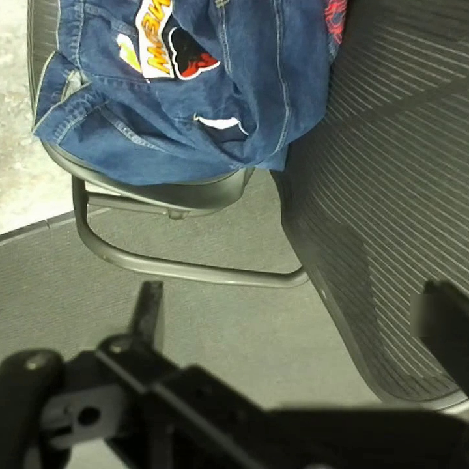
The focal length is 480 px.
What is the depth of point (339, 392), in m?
1.958
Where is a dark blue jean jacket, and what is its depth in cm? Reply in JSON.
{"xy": [191, 124], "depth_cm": 69.2}
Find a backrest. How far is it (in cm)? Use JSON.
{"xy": [446, 181], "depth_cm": 51.8}
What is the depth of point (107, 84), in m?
0.737
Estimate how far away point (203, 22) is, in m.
0.628
